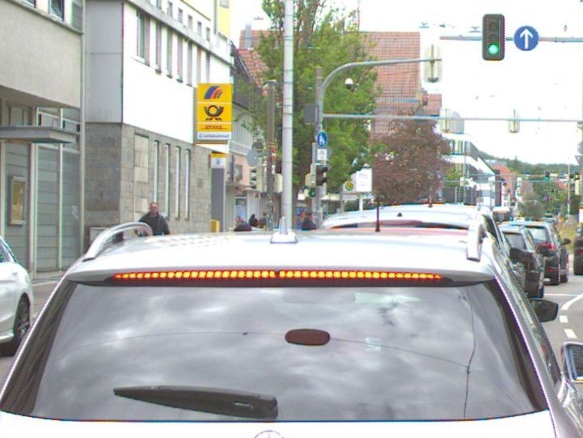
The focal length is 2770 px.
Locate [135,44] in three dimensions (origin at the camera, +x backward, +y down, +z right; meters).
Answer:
(-65.69, -4.06, -3.66)

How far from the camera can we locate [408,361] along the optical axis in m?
6.79

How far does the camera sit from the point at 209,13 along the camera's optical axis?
3050 inches

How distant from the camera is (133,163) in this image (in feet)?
216

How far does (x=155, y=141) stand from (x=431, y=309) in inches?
2369

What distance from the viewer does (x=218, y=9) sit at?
259 ft

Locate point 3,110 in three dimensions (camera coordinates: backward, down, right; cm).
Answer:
(-5300, -204, -543)

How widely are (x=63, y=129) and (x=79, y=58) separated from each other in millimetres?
4236

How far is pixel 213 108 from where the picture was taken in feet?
258

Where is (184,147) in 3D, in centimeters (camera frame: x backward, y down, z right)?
(-7249, -183, -278)

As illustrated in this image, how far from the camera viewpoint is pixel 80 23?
182 ft

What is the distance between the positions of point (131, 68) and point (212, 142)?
43.9 feet

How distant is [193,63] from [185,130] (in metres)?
3.24

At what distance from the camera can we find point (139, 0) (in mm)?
65541

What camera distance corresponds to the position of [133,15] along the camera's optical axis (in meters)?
65.7

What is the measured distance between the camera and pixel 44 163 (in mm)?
57234
